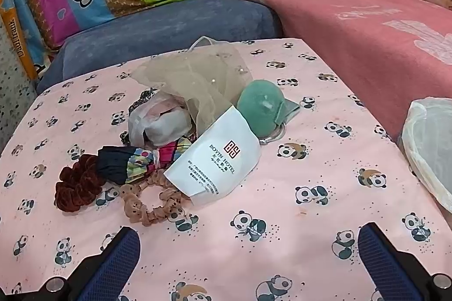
Prompt: Is a rightward move in the image the correct choice for getting from the green pouch to the crumpled plastic wrapper?
Response: No.

Prompt: If someone pokes the left side of the crumpled plastic wrapper from the camera's perspective, does it slide farther or closer with respect to the green pouch?
Response: Closer.

